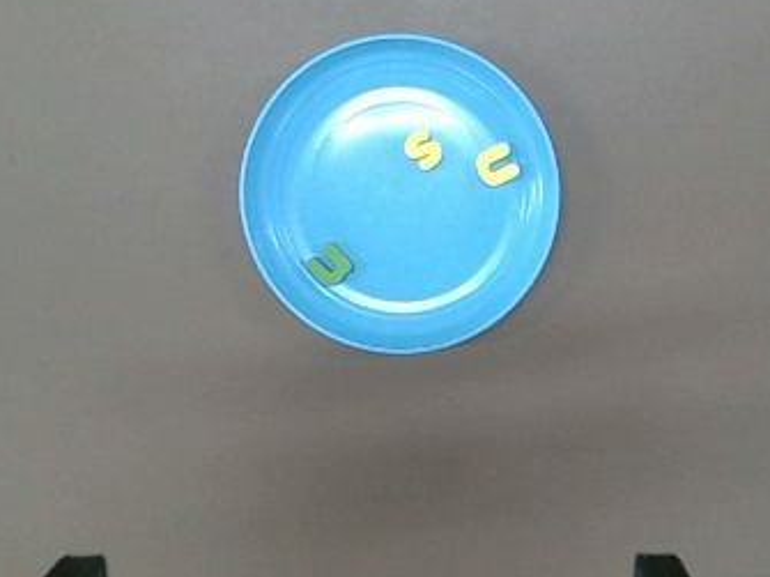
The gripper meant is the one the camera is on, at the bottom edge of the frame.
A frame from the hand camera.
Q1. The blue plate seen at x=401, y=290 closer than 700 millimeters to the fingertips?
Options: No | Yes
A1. Yes

